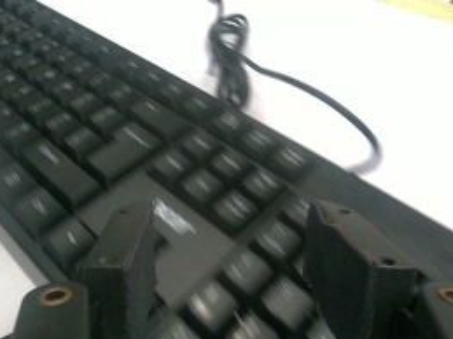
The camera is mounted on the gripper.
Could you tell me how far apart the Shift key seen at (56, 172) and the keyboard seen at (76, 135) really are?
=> About 0.025 metres, straight-line.
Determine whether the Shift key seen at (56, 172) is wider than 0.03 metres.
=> No.
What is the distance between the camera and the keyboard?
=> It's 0.190 metres away.
